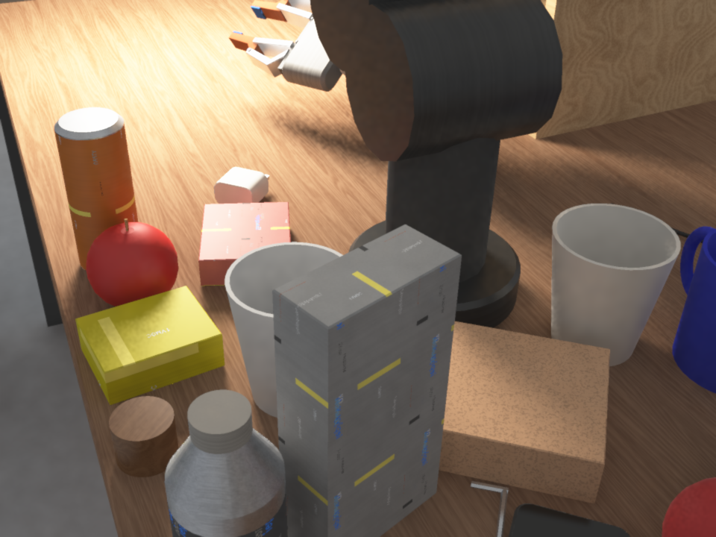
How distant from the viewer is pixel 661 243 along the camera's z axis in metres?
0.636

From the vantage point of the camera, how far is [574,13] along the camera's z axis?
90.2 cm

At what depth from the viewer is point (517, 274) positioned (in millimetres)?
690

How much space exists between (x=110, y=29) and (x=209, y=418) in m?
0.973

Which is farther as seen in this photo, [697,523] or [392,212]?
[392,212]

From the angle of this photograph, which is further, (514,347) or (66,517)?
(66,517)

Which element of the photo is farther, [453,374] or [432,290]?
[453,374]

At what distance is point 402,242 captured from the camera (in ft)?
1.479

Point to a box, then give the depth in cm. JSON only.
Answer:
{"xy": [150, 344], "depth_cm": 61.2}

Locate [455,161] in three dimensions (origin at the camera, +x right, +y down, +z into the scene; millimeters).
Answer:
(69, -76, 612)

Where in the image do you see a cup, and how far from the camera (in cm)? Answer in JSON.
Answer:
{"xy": [606, 290], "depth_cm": 59.9}

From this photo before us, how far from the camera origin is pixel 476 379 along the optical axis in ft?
1.902

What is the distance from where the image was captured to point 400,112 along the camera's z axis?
573mm

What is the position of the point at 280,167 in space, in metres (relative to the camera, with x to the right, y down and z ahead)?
(-0.081, -0.105, 0.902)

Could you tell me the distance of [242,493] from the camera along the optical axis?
16.10 inches

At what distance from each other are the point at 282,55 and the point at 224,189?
208 millimetres

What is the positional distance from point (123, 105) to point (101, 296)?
0.417 m

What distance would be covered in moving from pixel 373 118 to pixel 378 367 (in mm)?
239

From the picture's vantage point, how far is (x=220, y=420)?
0.403 m
